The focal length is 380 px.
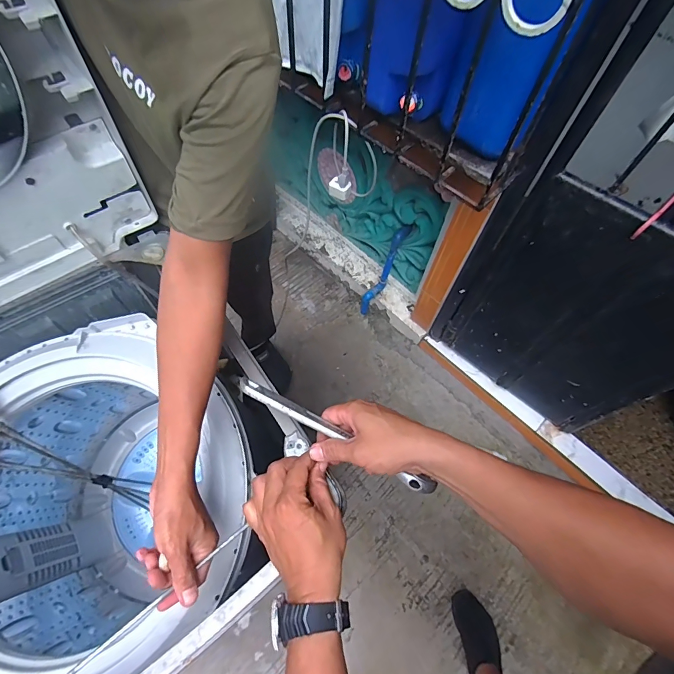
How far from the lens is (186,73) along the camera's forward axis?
13.14 inches

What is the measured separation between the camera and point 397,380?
135.7cm

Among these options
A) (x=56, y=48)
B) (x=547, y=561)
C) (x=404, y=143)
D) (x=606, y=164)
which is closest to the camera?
(x=547, y=561)

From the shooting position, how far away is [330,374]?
1364 mm

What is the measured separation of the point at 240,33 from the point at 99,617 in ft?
3.007

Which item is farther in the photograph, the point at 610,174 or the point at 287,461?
the point at 610,174

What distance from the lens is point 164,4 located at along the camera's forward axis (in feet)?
1.006

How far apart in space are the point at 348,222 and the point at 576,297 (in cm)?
84.5

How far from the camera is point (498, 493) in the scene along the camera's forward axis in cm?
35.4

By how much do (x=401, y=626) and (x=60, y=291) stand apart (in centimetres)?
113.9

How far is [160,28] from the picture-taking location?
320 millimetres

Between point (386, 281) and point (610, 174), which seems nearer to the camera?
point (610, 174)

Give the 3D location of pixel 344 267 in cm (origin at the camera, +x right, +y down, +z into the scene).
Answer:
(3.1, -27.7, 148.9)

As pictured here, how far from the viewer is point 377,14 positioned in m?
0.667

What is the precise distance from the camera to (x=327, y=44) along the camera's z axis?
726mm

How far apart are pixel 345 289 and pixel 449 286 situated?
0.492m

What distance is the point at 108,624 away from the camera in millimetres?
680

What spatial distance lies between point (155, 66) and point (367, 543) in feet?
3.887

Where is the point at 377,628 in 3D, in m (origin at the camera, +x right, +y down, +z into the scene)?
(0.109, 0.785, 1.029)

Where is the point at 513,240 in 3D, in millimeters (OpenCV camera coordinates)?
(415, -228, 889)

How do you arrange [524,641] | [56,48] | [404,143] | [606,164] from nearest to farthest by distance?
[56,48] → [606,164] → [404,143] → [524,641]

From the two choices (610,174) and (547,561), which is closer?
(547,561)

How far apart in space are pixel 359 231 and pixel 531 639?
1.349 meters
